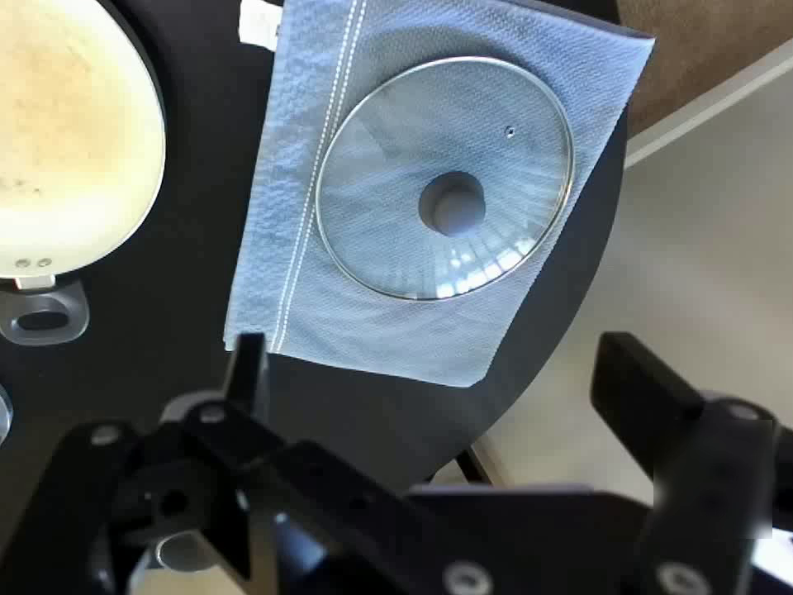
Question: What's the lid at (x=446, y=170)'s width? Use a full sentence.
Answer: The lid at (x=446, y=170) has a width of 26.3 centimetres.

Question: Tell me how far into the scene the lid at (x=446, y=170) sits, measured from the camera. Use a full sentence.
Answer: Along the camera's viewing axis, the lid at (x=446, y=170) is 59.8 centimetres out.

